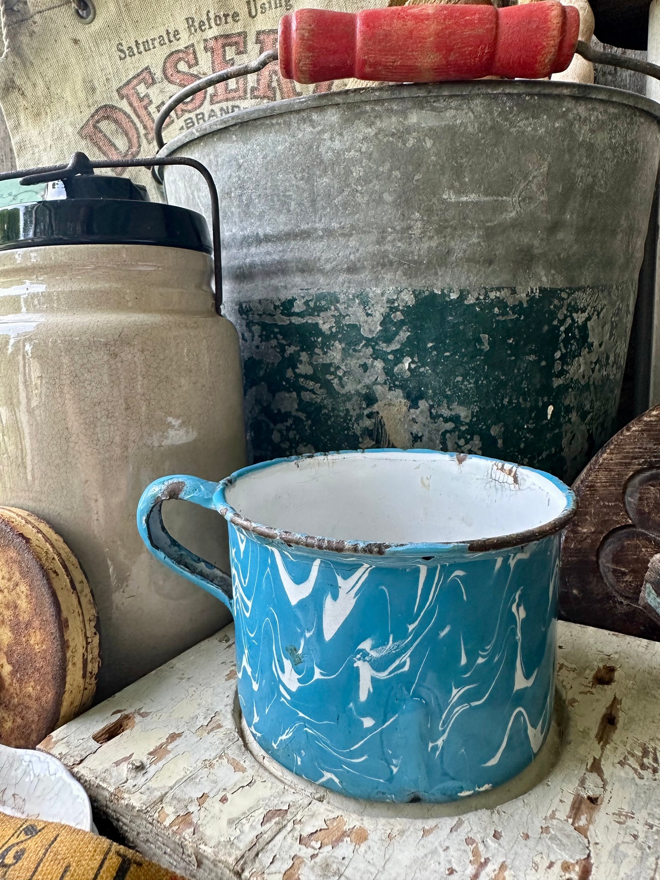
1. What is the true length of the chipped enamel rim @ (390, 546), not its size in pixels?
It's about 8.2 cm long.
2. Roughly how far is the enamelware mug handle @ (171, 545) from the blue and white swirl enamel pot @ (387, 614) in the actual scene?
About 8.0 cm, straight-line.
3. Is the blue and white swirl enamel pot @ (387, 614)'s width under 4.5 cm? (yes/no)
no
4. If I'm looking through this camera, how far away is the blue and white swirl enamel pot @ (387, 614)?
I'd say 18.6 cm.
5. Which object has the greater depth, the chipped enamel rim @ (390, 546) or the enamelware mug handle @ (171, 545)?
The more distant is the enamelware mug handle.
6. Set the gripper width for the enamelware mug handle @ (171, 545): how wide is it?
I'd say 2.2 cm.
